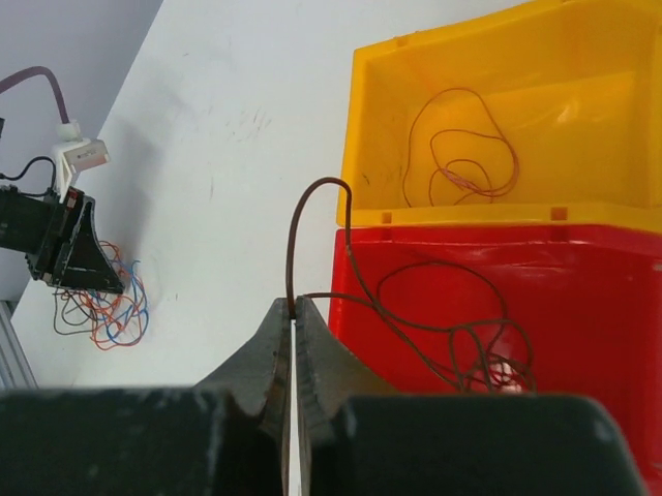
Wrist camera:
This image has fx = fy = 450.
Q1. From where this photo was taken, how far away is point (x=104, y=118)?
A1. About 0.649 metres from the camera.

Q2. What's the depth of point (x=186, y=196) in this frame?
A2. The camera is 0.485 metres from point (x=186, y=196).

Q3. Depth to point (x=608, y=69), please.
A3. Close to 0.279 metres.

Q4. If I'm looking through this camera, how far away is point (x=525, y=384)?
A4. The camera is 0.284 metres from point (x=525, y=384).

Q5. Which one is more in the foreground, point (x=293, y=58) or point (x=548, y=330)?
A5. It looks like point (x=548, y=330) is nearer.

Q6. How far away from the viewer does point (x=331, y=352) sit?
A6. Somewhere near 0.095 metres.

